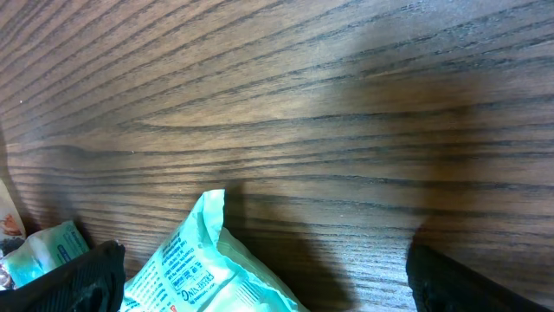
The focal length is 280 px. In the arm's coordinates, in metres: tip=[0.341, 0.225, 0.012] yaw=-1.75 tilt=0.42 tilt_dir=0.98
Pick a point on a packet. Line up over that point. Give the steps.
Packet: pixel (202, 274)
Going straight down, the gripper lands at: (294, 227)
Error right in the image ≈ -0.025 m
Error up in the image ≈ -0.011 m
Image right, in the arm's axes = (cos(yaw), sin(yaw)) = (cos(-1.75), sin(-1.75)) = (-0.178, -0.984)
Image up, in the arm's axes = (-sin(yaw), cos(yaw)) = (0.984, -0.178)
Move = error right * image right + error up * image up = -0.025 * (-0.178, -0.984) + (-0.011) * (0.984, -0.178) = (-0.006, 0.027) m
Goal = tip + move = (0.341, 0.225) + (-0.006, 0.027) = (0.335, 0.252) m
Distance to move = sqrt((-0.006)^2 + 0.027^2) = 0.028 m
Already lined up (within 0.02 m)? 0.028 >= 0.02, so no
